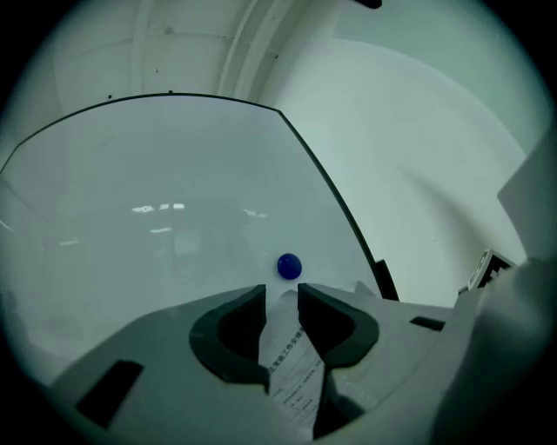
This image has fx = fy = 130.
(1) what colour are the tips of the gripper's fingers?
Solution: the gripper's fingertips are black.
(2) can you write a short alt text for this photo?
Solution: a fisheye view from a gripper with black fingertips facing a whiteboard with a small round object on it.
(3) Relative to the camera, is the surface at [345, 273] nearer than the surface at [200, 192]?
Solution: no
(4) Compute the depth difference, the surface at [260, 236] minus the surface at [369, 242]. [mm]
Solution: -441 millimetres
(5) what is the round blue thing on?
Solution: the whiteboard
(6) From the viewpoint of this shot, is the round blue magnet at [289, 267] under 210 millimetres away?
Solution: yes
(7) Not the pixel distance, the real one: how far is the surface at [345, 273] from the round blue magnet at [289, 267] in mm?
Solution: 98 millimetres
